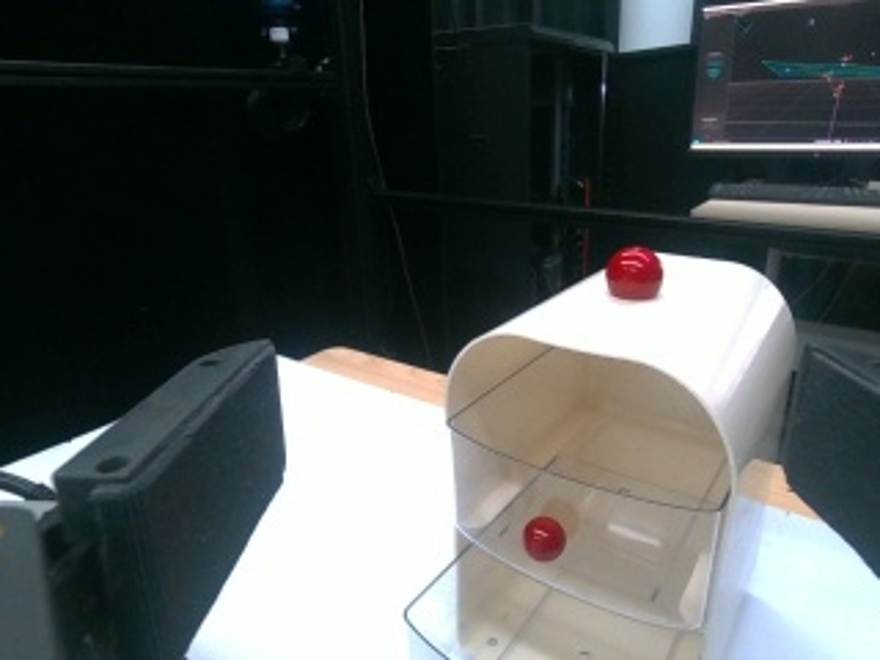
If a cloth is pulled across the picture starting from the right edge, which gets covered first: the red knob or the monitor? The monitor
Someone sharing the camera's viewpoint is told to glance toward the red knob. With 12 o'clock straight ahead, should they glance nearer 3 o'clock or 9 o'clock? 3 o'clock
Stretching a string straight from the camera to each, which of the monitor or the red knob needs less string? The red knob
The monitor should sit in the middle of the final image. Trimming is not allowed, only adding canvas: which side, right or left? Right
